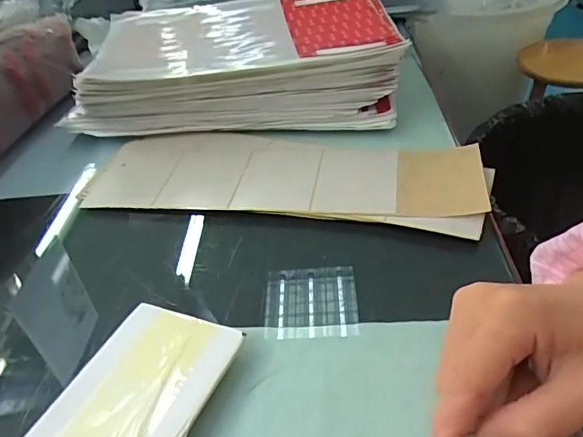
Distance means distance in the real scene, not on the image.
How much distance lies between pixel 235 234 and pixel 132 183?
0.131 m

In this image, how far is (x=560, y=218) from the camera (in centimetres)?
93.6

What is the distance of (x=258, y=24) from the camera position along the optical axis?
1.861 feet

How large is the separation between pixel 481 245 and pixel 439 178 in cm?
7.8

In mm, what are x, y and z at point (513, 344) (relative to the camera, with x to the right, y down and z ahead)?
(96, 54, 216)

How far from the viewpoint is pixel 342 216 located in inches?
15.37

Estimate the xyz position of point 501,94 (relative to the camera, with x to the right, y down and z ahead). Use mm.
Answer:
(683, -403, 1638)

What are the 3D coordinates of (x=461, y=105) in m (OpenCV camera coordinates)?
(0.548, -0.364, 1.623)

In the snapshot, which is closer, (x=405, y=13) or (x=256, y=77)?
(x=256, y=77)

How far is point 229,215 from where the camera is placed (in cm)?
41.1

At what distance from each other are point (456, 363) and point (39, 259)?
45.15 inches

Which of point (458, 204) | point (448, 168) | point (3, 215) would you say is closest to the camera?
point (458, 204)

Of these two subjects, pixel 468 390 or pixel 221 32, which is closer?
pixel 468 390

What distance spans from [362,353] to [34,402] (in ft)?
4.033

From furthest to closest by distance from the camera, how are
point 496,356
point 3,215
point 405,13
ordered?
point 405,13, point 3,215, point 496,356

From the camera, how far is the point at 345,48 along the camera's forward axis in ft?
1.556

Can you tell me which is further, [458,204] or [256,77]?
[256,77]

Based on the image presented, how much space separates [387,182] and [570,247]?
16.2 cm

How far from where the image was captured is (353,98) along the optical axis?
48.2cm

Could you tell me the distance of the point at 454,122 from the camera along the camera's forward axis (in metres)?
1.689

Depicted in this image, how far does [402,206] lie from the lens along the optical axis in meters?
0.391

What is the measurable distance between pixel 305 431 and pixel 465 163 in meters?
0.261

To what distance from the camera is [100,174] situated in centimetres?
47.5
